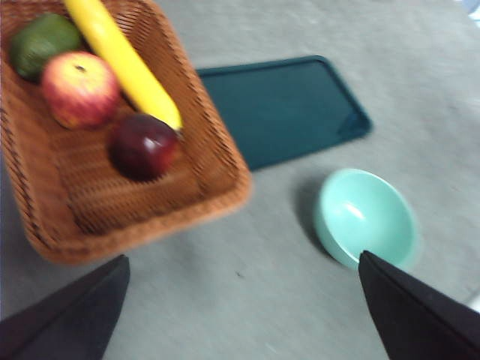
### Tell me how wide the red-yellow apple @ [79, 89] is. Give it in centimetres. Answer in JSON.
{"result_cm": 6.7}

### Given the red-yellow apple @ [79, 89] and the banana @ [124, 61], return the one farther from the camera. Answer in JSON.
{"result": "banana"}

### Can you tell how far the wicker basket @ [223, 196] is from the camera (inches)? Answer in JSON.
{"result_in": 12.8}

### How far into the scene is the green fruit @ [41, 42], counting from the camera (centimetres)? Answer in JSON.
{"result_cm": 33.5}

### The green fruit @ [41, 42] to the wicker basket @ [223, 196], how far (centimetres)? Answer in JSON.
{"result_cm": 23.4}

